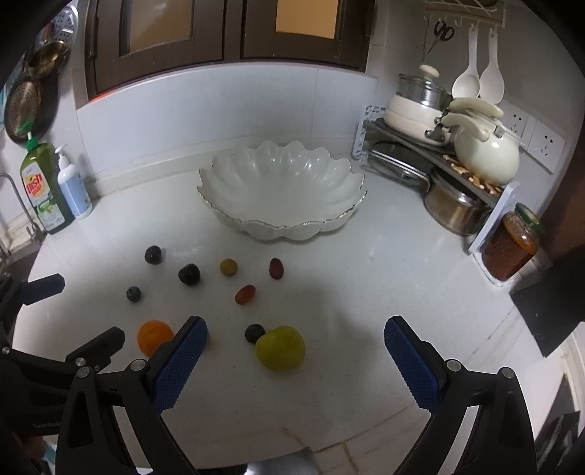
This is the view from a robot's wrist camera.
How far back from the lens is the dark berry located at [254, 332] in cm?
22.6
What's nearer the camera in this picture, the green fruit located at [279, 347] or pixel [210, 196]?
green fruit located at [279, 347]
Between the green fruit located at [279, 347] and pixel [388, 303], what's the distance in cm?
16.3
